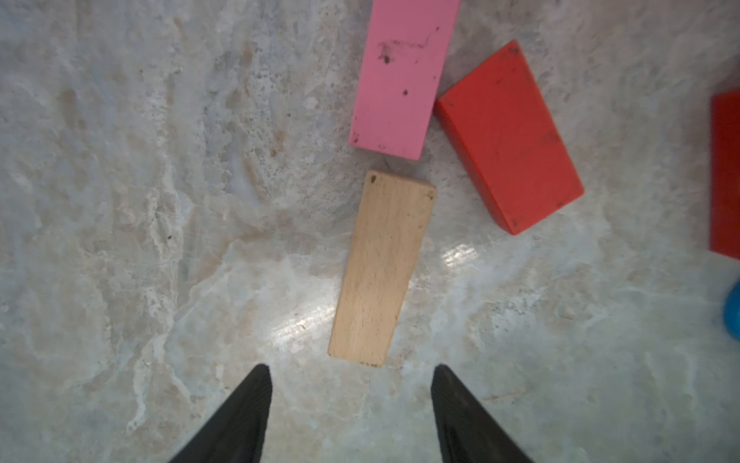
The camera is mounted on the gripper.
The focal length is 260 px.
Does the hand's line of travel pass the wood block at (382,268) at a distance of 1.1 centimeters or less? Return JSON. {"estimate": false}
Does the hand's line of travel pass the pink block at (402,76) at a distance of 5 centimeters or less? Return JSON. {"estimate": false}
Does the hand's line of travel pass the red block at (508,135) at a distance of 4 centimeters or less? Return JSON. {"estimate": false}
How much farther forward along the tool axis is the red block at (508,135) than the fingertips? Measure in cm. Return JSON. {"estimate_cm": 4.1}
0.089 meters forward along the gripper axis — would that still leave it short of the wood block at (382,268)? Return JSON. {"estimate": false}
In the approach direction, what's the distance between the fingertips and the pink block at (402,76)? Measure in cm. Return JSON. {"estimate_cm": 4.8}
